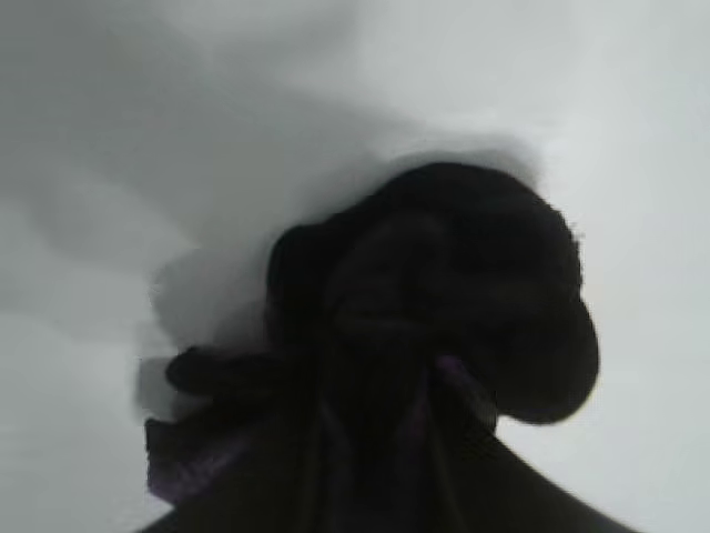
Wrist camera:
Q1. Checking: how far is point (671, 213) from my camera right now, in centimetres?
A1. About 15.1 centimetres

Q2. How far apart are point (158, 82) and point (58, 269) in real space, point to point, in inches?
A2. About 2.1 inches

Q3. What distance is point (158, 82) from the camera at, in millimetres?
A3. About 125 millimetres

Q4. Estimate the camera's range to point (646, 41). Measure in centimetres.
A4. About 13.2 centimetres

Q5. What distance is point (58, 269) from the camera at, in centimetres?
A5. About 13.9 centimetres

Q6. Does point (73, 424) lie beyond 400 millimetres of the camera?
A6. No

